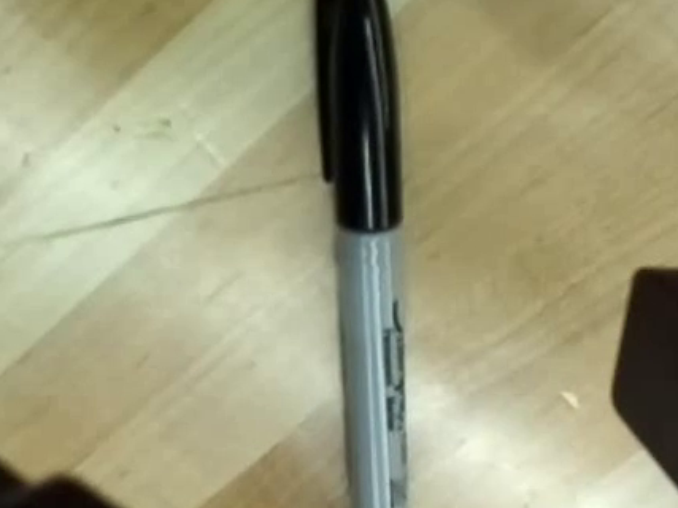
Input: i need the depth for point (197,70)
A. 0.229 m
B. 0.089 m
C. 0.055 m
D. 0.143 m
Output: A
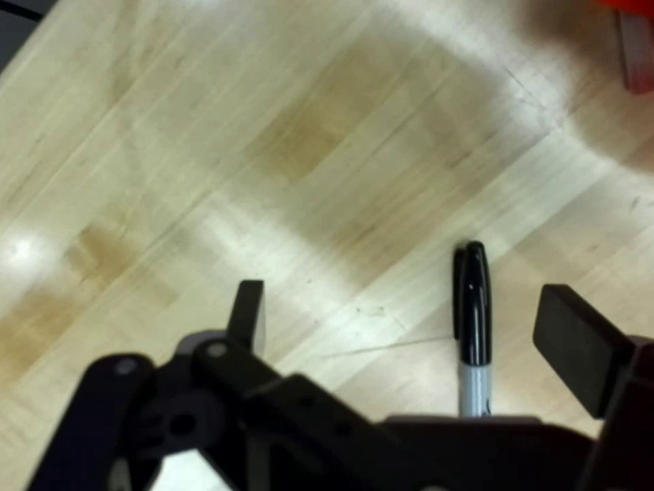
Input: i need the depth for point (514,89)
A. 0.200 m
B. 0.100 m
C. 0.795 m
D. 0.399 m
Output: A
